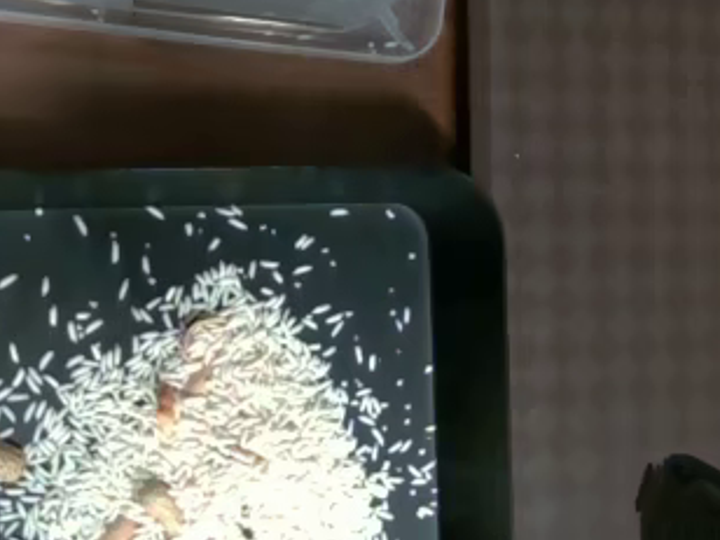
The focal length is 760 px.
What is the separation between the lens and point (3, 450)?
0.790 feet

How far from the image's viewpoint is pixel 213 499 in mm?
259

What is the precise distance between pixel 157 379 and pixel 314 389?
55 mm

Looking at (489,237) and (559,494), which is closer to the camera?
(489,237)

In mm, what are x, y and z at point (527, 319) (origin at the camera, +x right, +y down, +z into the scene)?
(63, 18, 297)

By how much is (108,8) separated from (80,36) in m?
0.014

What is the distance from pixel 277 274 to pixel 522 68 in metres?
0.124

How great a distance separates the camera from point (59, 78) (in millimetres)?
248

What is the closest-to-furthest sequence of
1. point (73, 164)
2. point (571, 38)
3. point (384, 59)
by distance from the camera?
point (73, 164) → point (384, 59) → point (571, 38)

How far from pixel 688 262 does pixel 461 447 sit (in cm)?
12.3

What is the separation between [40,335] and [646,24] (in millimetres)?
260

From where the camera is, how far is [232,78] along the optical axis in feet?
0.866

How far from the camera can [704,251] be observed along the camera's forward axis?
31.9cm

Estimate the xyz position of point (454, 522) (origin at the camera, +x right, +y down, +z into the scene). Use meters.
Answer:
(0.034, 0.093, 0.287)

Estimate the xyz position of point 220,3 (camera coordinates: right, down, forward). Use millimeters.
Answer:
(-47, -90, 250)

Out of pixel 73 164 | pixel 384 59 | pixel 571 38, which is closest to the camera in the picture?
pixel 73 164

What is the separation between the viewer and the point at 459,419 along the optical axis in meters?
0.282

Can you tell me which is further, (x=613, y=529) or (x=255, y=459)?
(x=613, y=529)

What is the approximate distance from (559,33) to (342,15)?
0.308ft

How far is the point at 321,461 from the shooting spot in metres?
0.273

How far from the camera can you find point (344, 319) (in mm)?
275

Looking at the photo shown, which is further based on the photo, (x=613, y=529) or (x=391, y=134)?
(x=613, y=529)

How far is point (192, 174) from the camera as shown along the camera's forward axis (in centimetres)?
24.0
